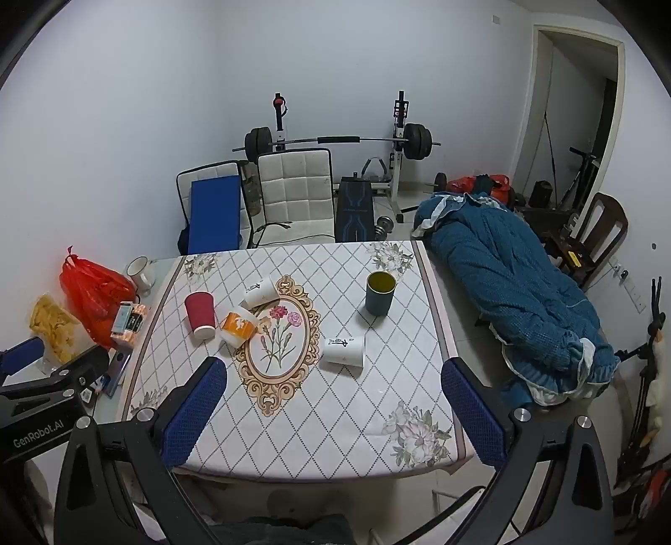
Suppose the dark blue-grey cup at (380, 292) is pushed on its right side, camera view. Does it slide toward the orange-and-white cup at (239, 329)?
Yes
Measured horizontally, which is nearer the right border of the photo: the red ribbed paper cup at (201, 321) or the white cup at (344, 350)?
The white cup
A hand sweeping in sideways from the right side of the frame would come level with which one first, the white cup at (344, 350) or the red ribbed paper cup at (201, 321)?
The white cup
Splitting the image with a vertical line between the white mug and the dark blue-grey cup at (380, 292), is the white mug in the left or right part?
Left
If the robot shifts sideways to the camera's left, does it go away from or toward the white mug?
Toward
